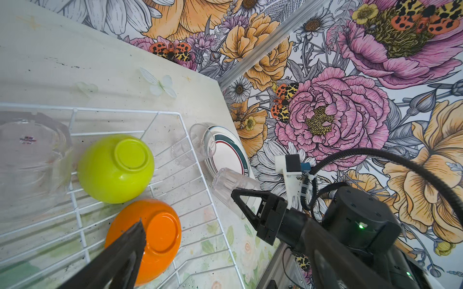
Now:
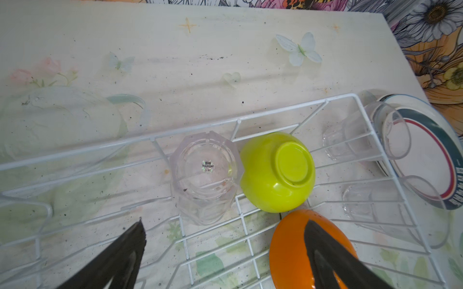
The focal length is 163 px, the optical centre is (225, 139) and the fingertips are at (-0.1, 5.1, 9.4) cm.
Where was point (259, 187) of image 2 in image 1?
[98, 175]
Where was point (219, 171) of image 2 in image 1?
[42, 146]
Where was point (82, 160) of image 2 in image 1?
out of view
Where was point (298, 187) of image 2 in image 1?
[134, 170]
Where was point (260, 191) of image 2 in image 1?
[99, 179]
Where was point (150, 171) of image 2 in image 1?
out of view
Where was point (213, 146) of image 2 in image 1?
[39, 125]
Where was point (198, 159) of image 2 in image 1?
[16, 133]
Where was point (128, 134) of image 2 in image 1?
out of view
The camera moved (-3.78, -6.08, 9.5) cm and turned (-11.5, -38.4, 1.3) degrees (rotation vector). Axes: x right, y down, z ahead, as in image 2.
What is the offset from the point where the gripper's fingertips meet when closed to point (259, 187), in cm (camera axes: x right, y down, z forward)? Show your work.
Same point in image 1: (98, 175)
Lens distortion: small
With the camera's turn undone = (98, 175) rotated by (11.5, 38.4, -1.3) degrees = (228, 138)
Shift in y = 138 - 187 = -49 px
Pixels from centre = 138 - 139 = -1 px
Depth = (focal length * move down - pixels from centre * move ahead) / shift = (163 * (-6.08) - (-1) * 9.5) / (-49) = (-991.04 - (-9.5)) / (-49) = -981.54 / (-49) = 20.0 cm
Right of the camera: about 4.2 cm
Down from the camera: about 5.5 cm
From the fingertips = (right, down, depth) - fingertips = (4.2, 5.5, 20.0) - (-0.1, 5.1, 9.4) = (4.3, 0.4, 10.6) cm
Between the fingers? no
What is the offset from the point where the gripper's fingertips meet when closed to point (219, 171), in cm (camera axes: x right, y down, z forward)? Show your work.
Same point in image 1: (42, 146)
Lens distortion: small
With the camera's turn undone = (42, 146) rotated by (11.5, 38.4, -1.3) degrees = (196, 117)
Shift in y = 117 - 171 = -54 px
Pixels from centre = 117 - 139 = -22 px
Depth = (focal length * move down - pixels from centre * move ahead) / shift = (163 * (-6.08) - (-22) * 9.5) / (-54) = (-991.04 - (-209)) / (-54) = -782.04 / (-54) = 14.5 cm
Right of the camera: about -0.6 cm
Down from the camera: about 2.7 cm
From the fingertips = (right, down, depth) - fingertips = (-0.6, 2.7, 14.5) - (-0.1, 5.1, 9.4) = (-0.5, -2.4, 5.1) cm
Between the fingers? no
